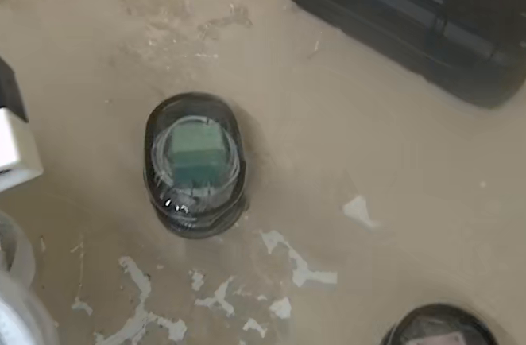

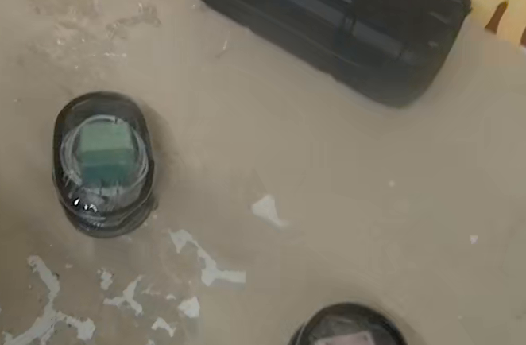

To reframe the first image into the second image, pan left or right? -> right
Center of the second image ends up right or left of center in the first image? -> right
